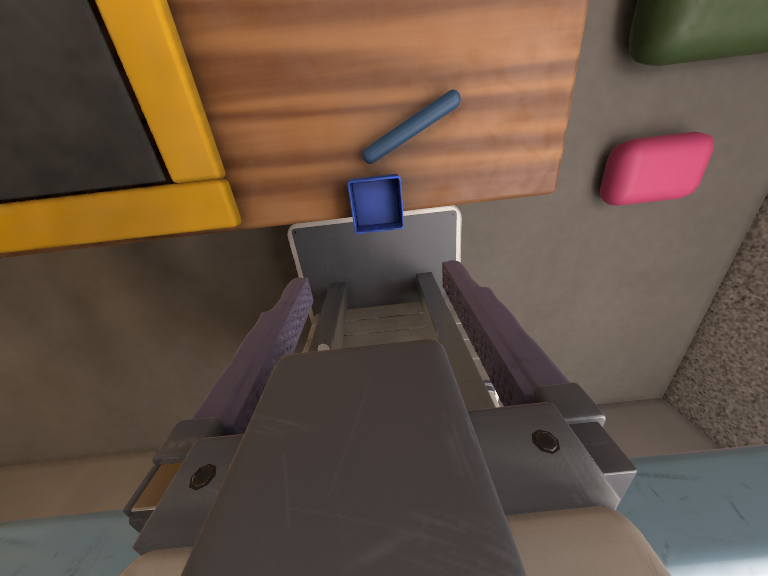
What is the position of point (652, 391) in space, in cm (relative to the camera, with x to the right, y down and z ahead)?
(155.0, 59.8, 158.1)

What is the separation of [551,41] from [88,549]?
51.6 centimetres

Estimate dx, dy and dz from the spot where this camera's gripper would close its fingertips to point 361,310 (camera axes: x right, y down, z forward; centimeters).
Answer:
(-7.5, 8.4, 80.5)

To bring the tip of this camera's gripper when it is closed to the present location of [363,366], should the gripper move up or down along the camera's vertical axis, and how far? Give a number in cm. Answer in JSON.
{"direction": "down", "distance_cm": 1.7}

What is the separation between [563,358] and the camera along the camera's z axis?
1.44 m

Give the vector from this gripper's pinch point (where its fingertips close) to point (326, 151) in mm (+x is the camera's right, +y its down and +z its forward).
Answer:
(-62, -153, 147)

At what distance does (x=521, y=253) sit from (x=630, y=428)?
120.6 cm

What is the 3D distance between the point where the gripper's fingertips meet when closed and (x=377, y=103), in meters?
0.23

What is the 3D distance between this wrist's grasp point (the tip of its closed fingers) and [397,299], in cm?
81.8

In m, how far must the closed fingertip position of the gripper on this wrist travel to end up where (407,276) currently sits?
0.78

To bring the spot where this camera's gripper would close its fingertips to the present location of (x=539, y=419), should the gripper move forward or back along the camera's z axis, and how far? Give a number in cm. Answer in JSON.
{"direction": "back", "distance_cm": 11.1}

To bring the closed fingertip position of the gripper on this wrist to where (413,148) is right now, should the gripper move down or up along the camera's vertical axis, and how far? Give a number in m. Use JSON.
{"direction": "up", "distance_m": 0.158}

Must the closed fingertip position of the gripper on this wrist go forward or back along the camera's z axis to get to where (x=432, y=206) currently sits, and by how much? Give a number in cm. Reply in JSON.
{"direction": "forward", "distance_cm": 18.2}

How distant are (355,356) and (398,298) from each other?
3.072 feet

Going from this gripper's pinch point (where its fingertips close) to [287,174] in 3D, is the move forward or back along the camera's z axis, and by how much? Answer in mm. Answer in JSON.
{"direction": "forward", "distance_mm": 157}

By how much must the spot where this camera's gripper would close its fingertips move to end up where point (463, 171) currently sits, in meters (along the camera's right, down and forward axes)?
(0.101, -0.137, 0.163)

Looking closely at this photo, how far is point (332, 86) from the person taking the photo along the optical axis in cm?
28.8

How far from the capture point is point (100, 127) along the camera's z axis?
278 millimetres

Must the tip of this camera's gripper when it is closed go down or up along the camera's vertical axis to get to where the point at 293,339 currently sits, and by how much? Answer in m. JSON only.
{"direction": "down", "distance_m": 0.028}

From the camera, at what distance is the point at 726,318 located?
1.26m
